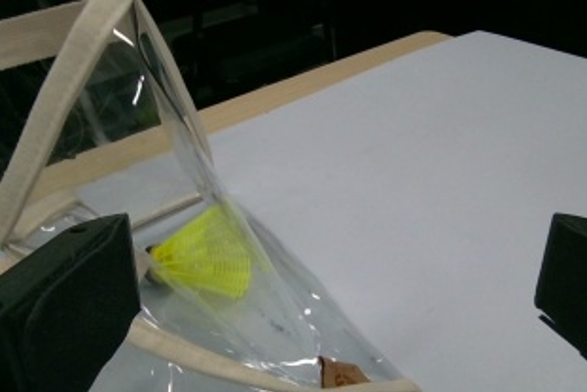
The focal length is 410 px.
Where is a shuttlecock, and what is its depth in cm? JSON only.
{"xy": [205, 256], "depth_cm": 27.9}
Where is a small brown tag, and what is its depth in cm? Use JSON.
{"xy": [337, 374], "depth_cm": 21.0}
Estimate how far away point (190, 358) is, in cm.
17.2
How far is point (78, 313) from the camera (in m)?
0.07
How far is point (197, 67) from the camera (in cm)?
119.7
